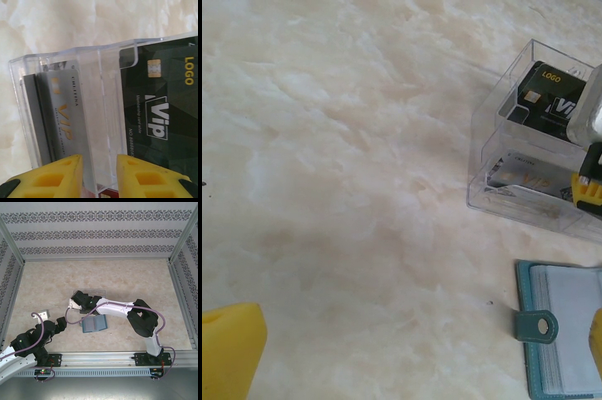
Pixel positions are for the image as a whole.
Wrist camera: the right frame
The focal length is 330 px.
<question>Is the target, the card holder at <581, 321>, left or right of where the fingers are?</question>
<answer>Right</answer>
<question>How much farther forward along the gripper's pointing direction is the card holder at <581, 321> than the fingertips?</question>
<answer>~129 mm</answer>
